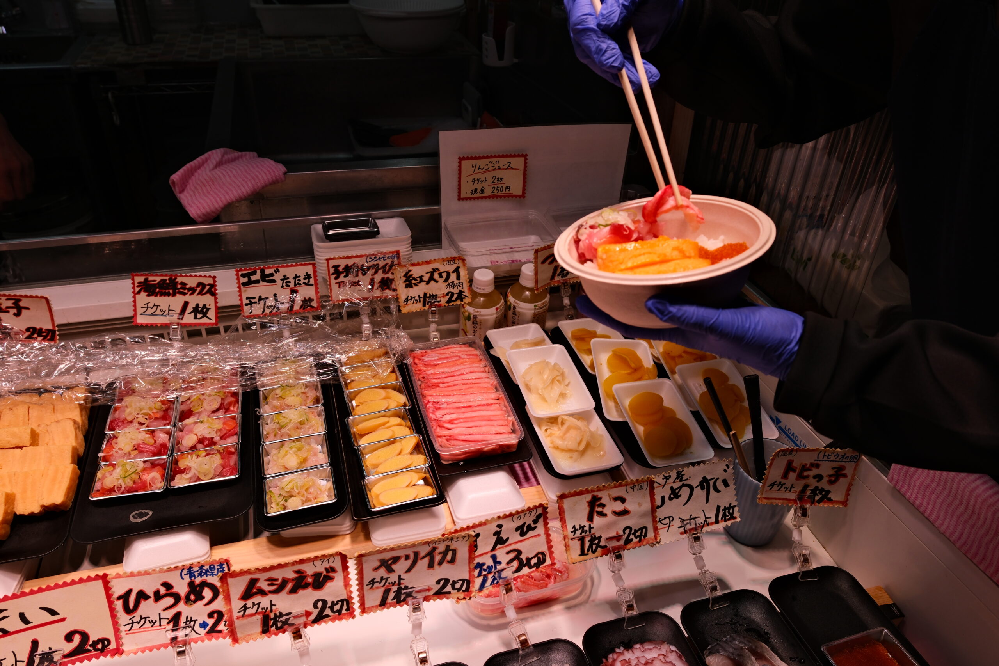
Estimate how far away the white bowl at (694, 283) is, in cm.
65.1
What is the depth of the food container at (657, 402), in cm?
83.8
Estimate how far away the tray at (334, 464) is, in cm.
81.7
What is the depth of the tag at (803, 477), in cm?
73.0
